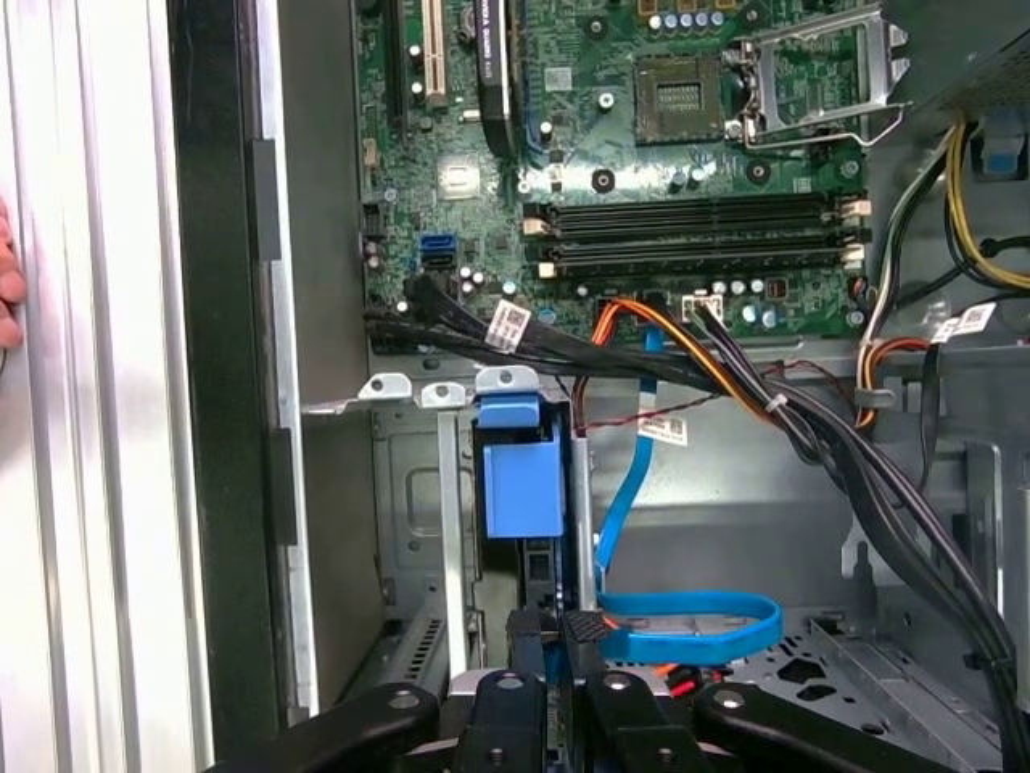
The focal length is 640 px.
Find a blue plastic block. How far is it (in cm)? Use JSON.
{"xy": [523, 482], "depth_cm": 17.8}
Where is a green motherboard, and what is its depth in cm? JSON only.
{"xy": [628, 92], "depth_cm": 31.1}
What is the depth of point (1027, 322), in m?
0.302
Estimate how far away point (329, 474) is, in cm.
25.5
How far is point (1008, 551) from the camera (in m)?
0.220
